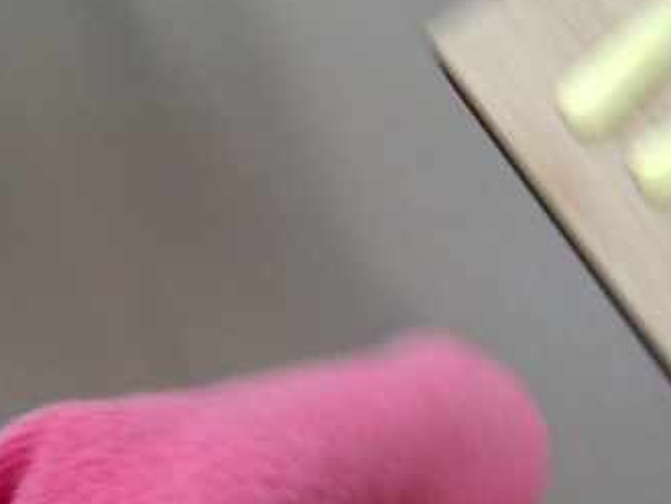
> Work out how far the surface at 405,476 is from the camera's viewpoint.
I'd estimate 15.9 cm.
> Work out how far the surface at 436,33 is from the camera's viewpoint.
I'd estimate 44.4 cm.
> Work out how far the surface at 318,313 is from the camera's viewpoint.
I'd estimate 41.2 cm.
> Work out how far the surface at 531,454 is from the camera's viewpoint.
I'd estimate 30.4 cm.
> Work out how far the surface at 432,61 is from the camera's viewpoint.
I'd estimate 44.5 cm.
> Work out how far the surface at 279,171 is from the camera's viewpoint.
I'd estimate 45.2 cm.
